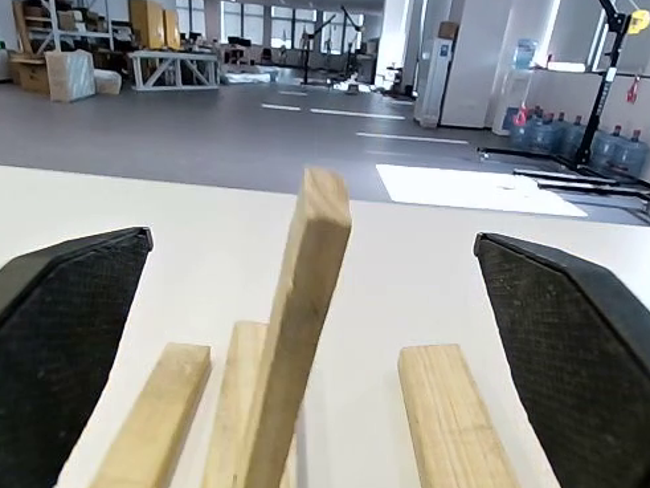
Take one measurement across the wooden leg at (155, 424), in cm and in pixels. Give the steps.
True span ≈ 2.6 cm
Endpoints: (130, 413), (183, 438)
Span in pixels = sqrt((183 - 130)^2 + (438 - 413)^2) = 59 px
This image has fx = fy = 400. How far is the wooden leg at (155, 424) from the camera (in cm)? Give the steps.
Distance = focal length * true span / span in pixels = 400 * 2.6 / 59 = 17.6 cm
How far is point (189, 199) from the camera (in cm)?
45.8
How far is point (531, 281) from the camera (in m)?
0.075
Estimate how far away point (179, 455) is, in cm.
17.5
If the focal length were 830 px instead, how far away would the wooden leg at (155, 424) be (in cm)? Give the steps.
Distance = focal length * true span / span in pixels = 830 * 2.6 / 59 = 36.6 cm
